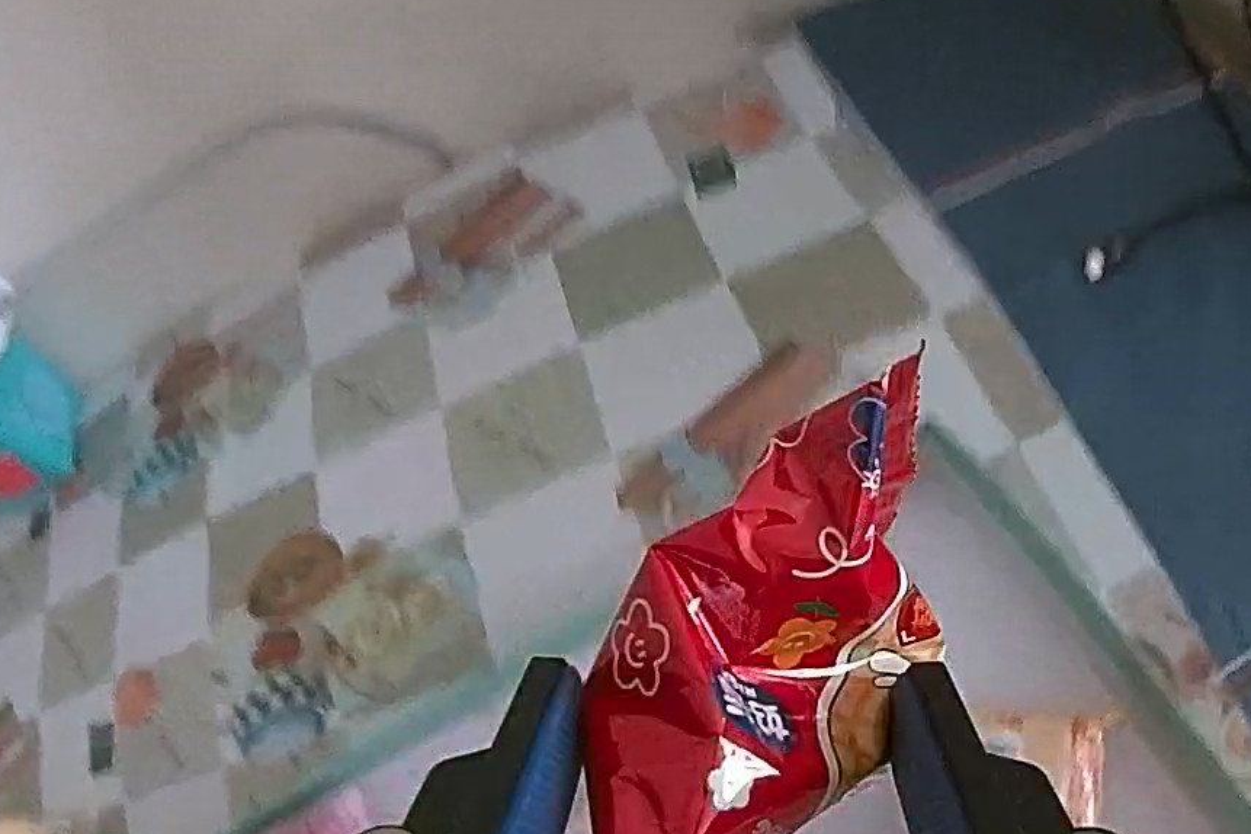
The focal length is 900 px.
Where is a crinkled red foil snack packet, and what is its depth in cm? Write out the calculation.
Location: (770, 586)
Endpoints: (660, 539), (874, 772)
Size in the image = sqrt((874 - 660)**2 + (772 - 539)**2) = 316 px
Actual size ~ 4.0 cm
Depth = focal length * actual size / size in the image = 900 * 4.0 / 316 = 11.4 cm
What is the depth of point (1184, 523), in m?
0.271
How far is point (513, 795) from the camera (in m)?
0.081
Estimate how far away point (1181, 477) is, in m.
0.280
